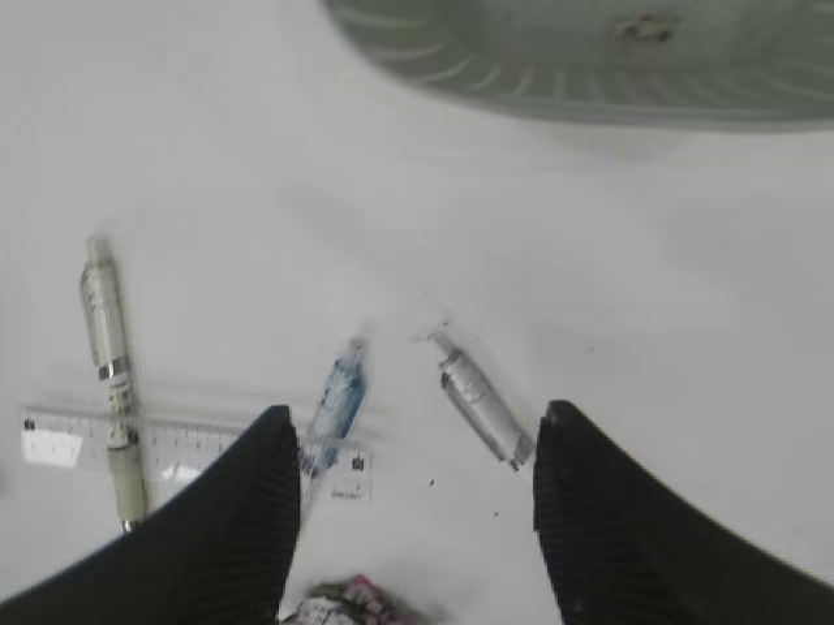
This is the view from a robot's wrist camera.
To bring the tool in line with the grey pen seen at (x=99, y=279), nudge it left.
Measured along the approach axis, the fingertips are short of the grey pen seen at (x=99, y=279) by 5.8 inches.
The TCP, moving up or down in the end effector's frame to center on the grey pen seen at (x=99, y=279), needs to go 1.3 inches down.
